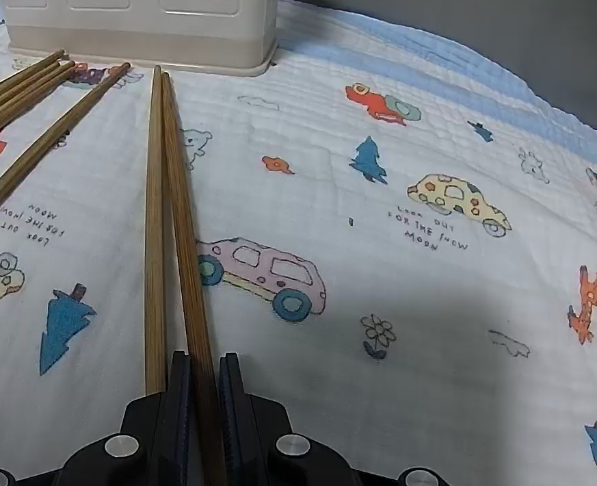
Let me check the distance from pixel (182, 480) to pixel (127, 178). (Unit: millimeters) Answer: 132 mm.
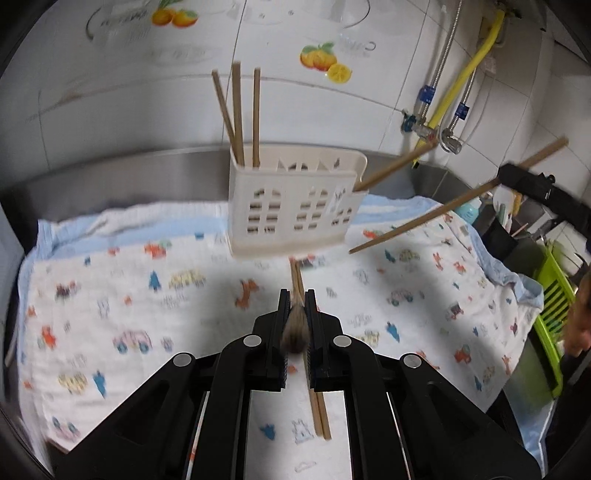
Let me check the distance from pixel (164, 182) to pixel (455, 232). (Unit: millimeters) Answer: 664 mm.
